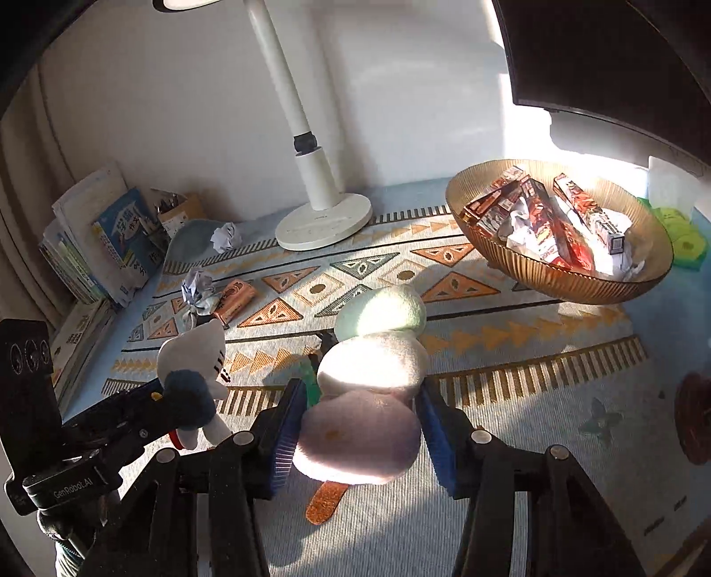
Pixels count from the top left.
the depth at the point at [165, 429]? 12.5 cm
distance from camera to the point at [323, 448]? 9.0 cm
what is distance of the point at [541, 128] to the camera 32.1 cm
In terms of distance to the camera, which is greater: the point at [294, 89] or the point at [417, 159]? the point at [417, 159]
